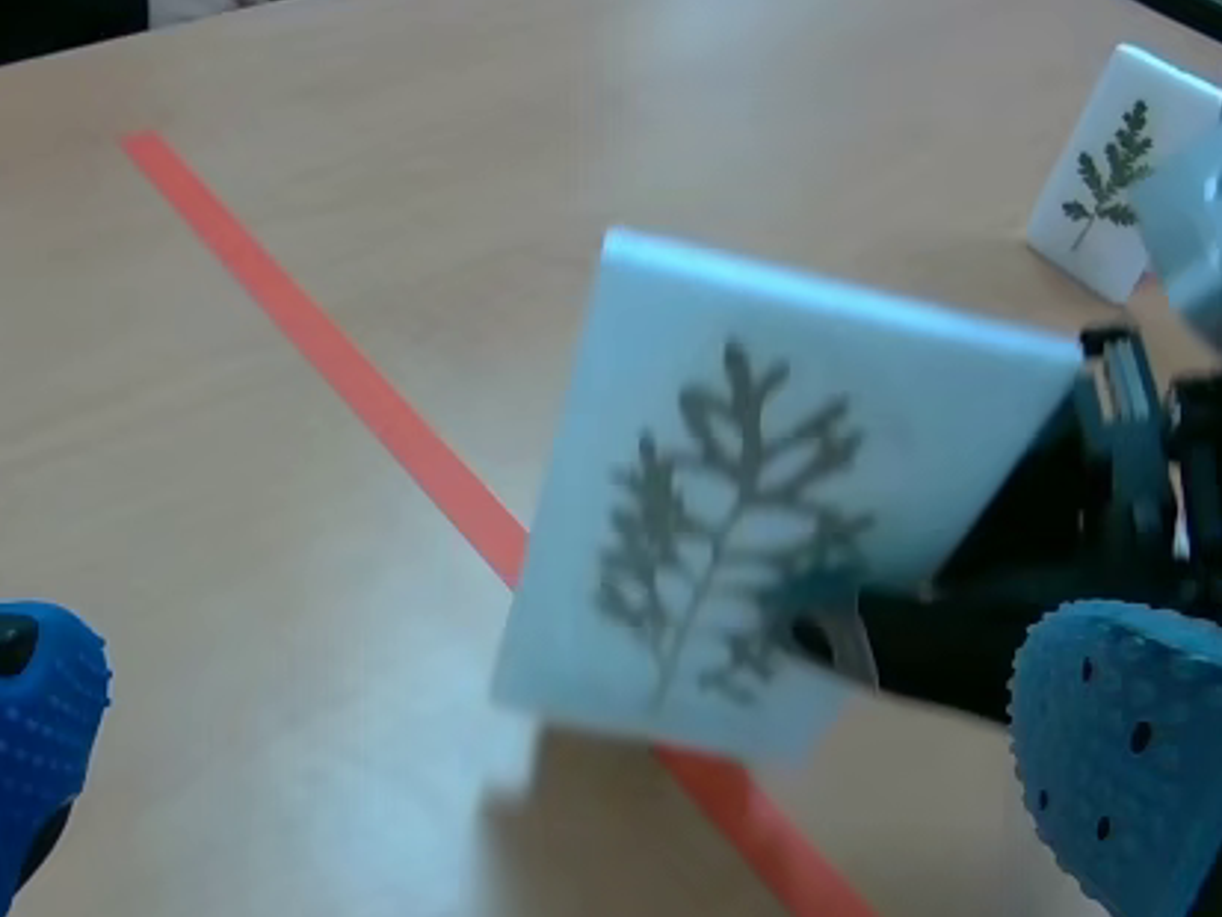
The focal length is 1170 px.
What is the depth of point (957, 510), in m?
0.248
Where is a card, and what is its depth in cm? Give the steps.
Position in the image: (785, 439)
Endpoints: (552, 460), (938, 561)
Apparent size = sqrt((938 - 552)**2 + (561 - 460)**2) = 399 px
Physical size ~ 8.9 cm
Distance = focal length * physical size / apparent size = 1170 * 8.9 / 399 = 26.1 cm
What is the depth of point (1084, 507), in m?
0.242
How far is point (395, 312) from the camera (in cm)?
45.8
